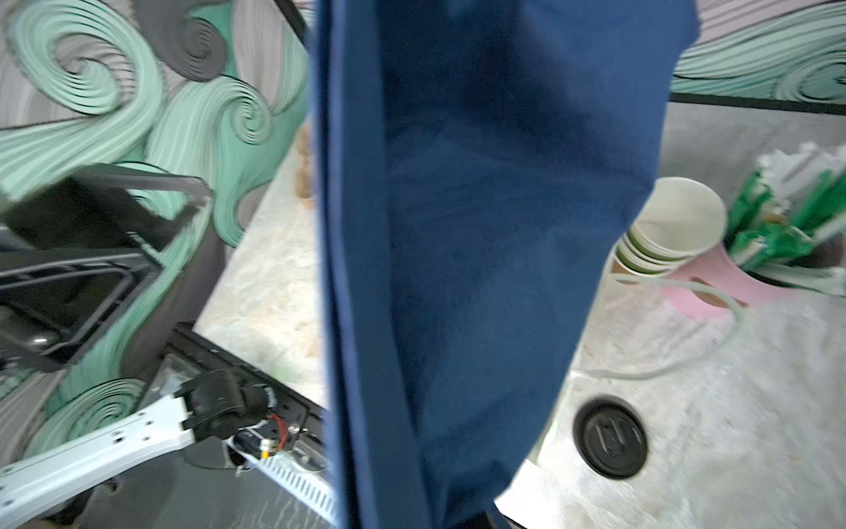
Q: For my lab report, what is the width of the loose black lid? In cm, please.
A: 9.0 cm.
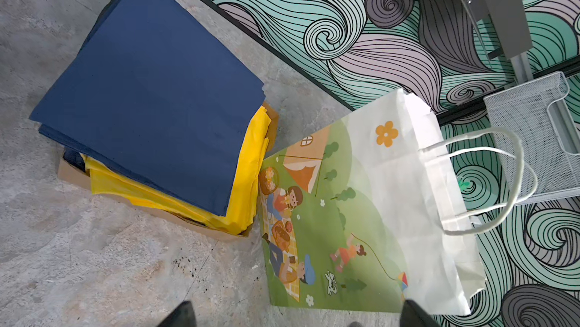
Q: For my lab report, what is the width of the white paper bag? In cm, please.
A: 28.4 cm.
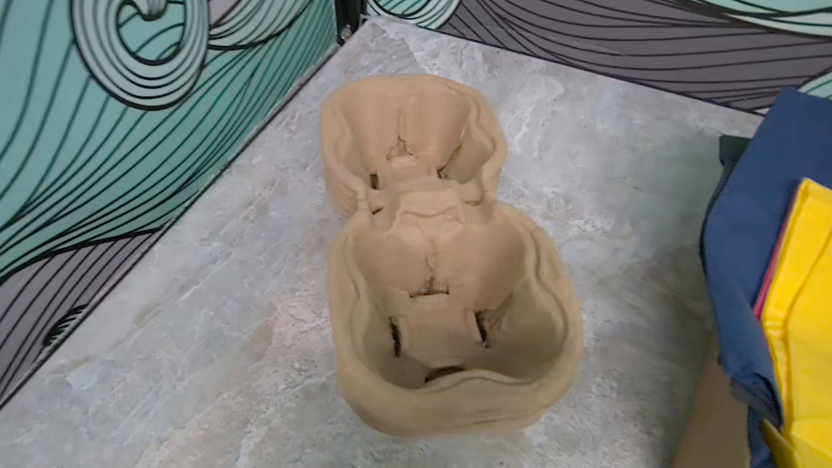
Q: For my lab report, what is the width of the empty brown pulp cup carrier? In cm, please.
A: 10.5 cm.
